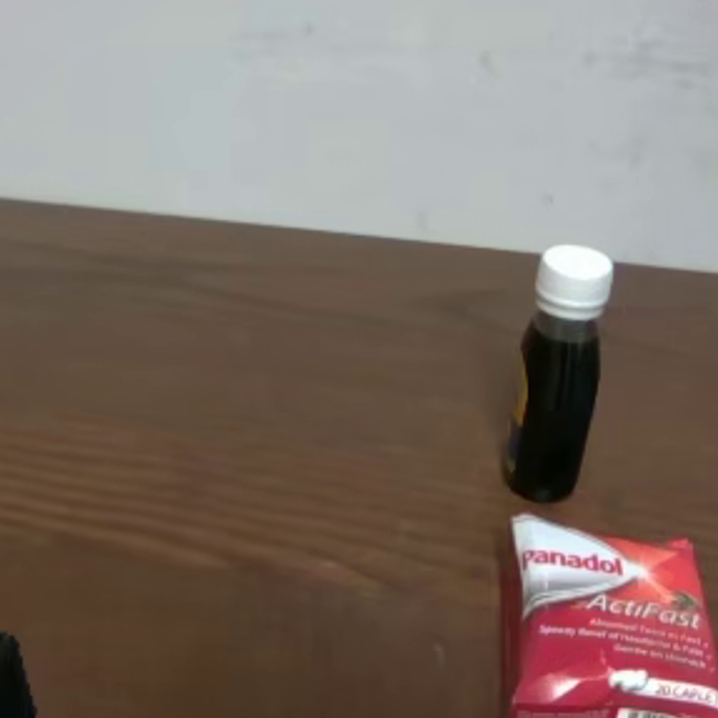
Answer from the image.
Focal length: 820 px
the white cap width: 2.9 centimetres.
